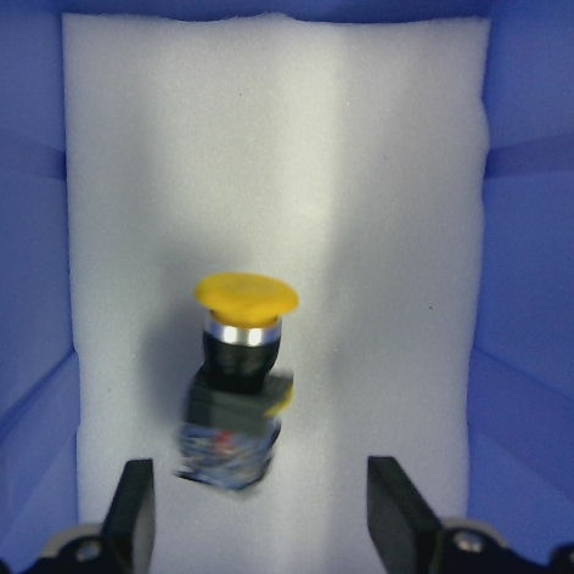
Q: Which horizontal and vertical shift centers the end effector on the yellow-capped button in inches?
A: left: 0.1 and up: 1.8
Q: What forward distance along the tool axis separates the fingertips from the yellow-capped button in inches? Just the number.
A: 2.1
